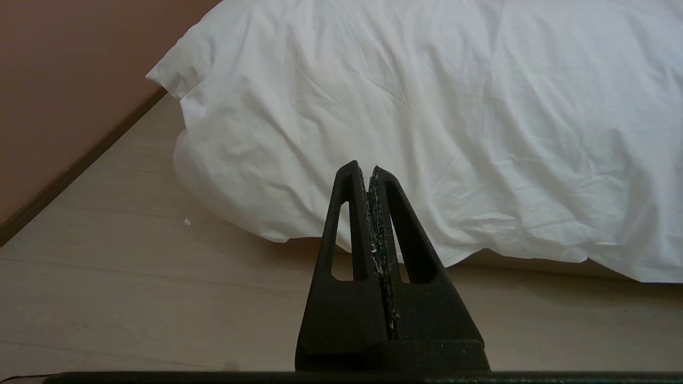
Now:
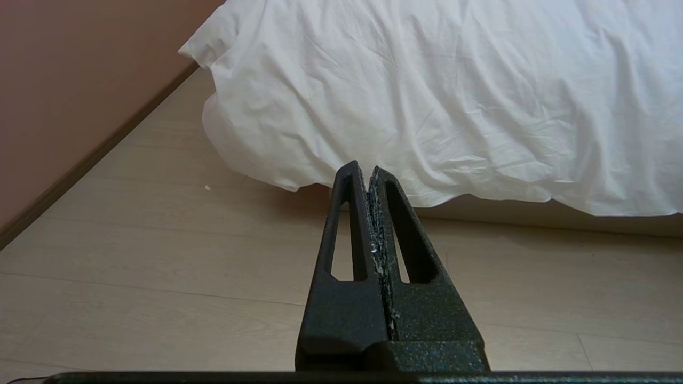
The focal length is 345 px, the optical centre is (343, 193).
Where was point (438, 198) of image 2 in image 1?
[455, 256]
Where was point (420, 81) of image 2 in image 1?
[438, 125]
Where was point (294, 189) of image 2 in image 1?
[283, 240]
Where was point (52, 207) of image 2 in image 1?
[5, 246]
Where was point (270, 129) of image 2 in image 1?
[254, 178]
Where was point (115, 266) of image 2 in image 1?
[73, 324]
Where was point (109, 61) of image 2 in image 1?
[78, 74]
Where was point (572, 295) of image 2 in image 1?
[605, 363]
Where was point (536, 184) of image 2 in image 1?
[573, 247]
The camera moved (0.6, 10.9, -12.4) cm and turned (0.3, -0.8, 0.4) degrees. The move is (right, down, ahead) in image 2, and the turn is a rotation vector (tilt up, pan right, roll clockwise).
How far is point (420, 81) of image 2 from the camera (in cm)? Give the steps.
In image 1: (438, 125)
Lens distortion: small
With the camera's turn undone = (438, 125) rotated by (-0.3, 0.8, -0.4) degrees = (443, 126)
Shift in y = 126 - 81 = 45 px
Pixels from centre = 126 - 193 = -67 px
Depth = (focal length · move down - pixels from centre · move ahead) / shift = (345 · 10.9 - (-67) · (-12.4)) / 45 = (3760.5 - 830.8) / 45 = 2929.7 / 45 = 65.1 cm
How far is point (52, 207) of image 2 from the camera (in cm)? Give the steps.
In image 1: (5, 246)
Lens distortion: small
With the camera's turn undone = (5, 246) rotated by (-0.3, 0.8, -0.4) degrees = (14, 249)
Shift in y = 249 - 207 = 42 px
Pixels from centre = 249 - 193 = 56 px
Depth = (focal length · move down - pixels from centre · move ahead) / shift = (345 · 10.9 - 56 · (-12.4)) / 42 = (3760.5 - (-694.4)) / 42 = 4454.9 / 42 = 106.1 cm
